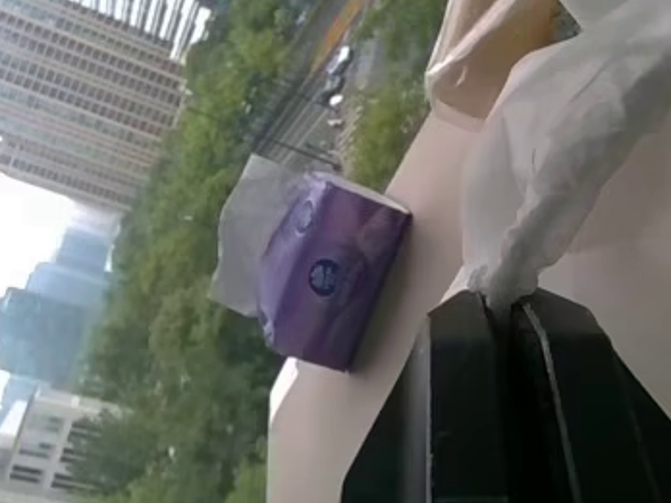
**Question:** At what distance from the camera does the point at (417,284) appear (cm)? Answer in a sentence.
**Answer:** The camera is separated from the point at (417,284) by 42.7 cm.

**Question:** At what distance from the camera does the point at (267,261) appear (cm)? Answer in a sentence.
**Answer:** The camera is separated from the point at (267,261) by 47.5 cm.

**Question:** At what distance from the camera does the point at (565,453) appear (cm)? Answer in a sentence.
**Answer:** The camera is separated from the point at (565,453) by 6.2 cm.

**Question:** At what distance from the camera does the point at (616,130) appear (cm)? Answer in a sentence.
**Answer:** The camera is separated from the point at (616,130) by 8.3 cm.

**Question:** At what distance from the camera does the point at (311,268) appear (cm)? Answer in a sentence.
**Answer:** The camera is separated from the point at (311,268) by 45.2 cm.

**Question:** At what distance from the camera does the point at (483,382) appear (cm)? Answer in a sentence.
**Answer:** The camera is separated from the point at (483,382) by 7.0 cm.

